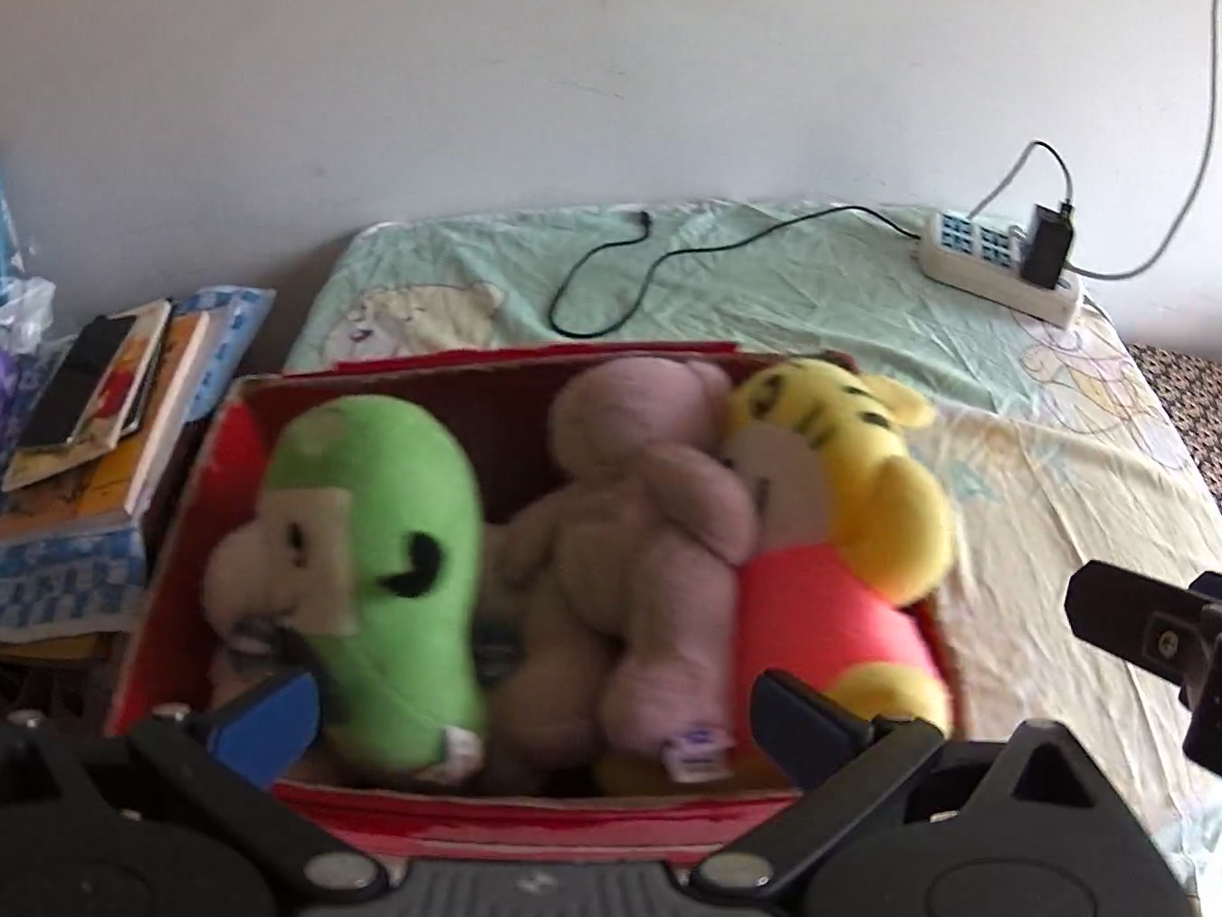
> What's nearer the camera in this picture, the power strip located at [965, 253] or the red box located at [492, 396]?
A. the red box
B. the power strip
A. the red box
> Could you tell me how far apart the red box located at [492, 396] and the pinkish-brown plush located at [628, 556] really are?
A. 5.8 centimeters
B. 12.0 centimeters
B. 12.0 centimeters
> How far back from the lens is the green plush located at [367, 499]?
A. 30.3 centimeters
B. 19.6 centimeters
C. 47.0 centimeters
B. 19.6 centimeters
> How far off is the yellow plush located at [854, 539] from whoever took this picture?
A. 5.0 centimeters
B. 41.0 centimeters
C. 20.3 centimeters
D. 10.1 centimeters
C. 20.3 centimeters
